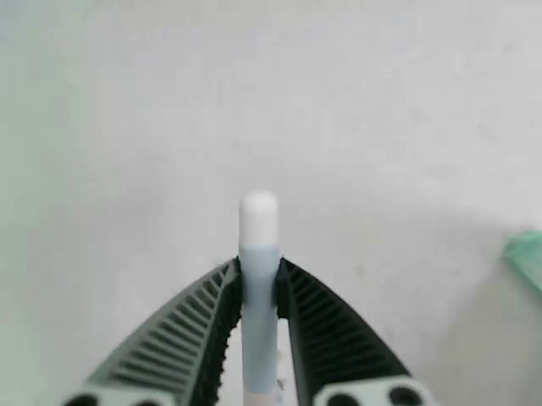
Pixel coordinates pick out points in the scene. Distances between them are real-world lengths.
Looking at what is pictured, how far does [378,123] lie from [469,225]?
3.02 inches

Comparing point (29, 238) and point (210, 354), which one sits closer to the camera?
point (210, 354)

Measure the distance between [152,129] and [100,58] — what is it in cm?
5.6

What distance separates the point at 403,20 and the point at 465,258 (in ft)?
0.450

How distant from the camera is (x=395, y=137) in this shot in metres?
0.218

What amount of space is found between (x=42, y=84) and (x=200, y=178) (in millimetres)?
124

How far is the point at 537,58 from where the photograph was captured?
0.202 m

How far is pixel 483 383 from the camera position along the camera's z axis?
22.0 centimetres

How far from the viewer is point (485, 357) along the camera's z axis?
0.219 meters

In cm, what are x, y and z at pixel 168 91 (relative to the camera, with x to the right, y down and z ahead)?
(-6.3, -7.1, 23.8)

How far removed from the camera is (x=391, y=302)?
0.227 m

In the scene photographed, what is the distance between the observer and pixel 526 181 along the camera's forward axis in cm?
20.9

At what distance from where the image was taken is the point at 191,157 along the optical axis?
0.787ft

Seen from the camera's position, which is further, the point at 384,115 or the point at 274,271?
the point at 384,115

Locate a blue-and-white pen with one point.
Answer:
[258, 223]

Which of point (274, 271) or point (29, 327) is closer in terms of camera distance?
point (274, 271)

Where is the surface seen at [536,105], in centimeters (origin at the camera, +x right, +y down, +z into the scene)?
(14.3, -5.4, 20.5)

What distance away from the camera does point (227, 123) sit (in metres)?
0.234
